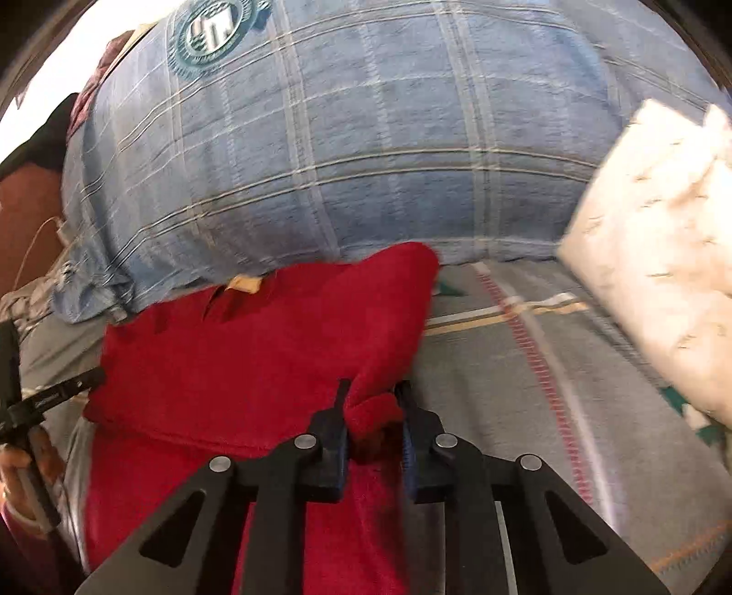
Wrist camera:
[request] Which has the larger distance to the camera, the surface at column 468, row 473 or the surface at column 497, row 438? Reply in plain English.
[reply] I'd go with the surface at column 497, row 438.
[request] how far away is the surface at column 546, row 241 from the camera in this shot
Measure in centimetres. Reply in plain English.
[reply] Looks like 22.6 centimeters.
[request] depth of the surface at column 148, row 319
Measure in centimetres. Reply in plain English.
[reply] Estimated at 28.5 centimeters.
[request] depth check: the surface at column 137, row 346 vs the surface at column 449, row 443, which is farther
Reply in plain English.
[reply] The surface at column 137, row 346 lies farther out.
